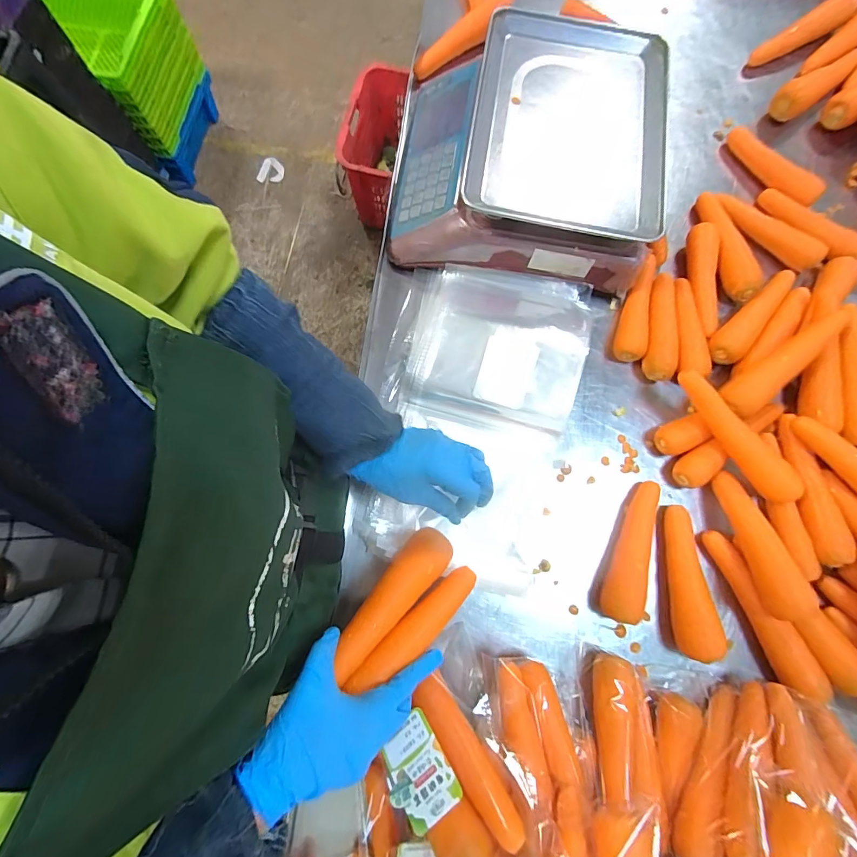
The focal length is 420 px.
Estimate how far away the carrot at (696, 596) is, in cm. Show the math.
Opposite edges: (664, 509), (712, 663)
Real size: about 18.7 cm
Size in the image = sqrt((712 - 664)^2 + (663 - 509)^2) = 161 px
Distance from the camera = focal length * real size / size in the image = 420 * 18.7 / 161 = 48.8 cm
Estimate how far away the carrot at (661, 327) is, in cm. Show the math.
Opposite edges: (670, 275), (655, 382)
Real size: about 14.4 cm
Size in the image = sqrt((670 - 655)^2 + (382 - 275)^2) = 108 px
Distance from the camera = focal length * real size / size in the image = 420 * 14.4 / 108 = 56.0 cm
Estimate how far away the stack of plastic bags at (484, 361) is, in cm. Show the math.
Opposite edges: (404, 330), (585, 362)
Real size: about 23.7 cm
Size in the image = sqrt((585 - 404)^2 + (362 - 330)^2) = 184 px
Distance from the camera = focal length * real size / size in the image = 420 * 23.7 / 184 = 54.1 cm
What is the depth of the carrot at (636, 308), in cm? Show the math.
Opposite edges: (649, 253), (625, 363)
Real size: about 15.2 cm
Size in the image = sqrt((649 - 625)^2 + (363 - 253)^2) = 113 px
Distance from the camera = focal length * real size / size in the image = 420 * 15.2 / 113 = 56.5 cm
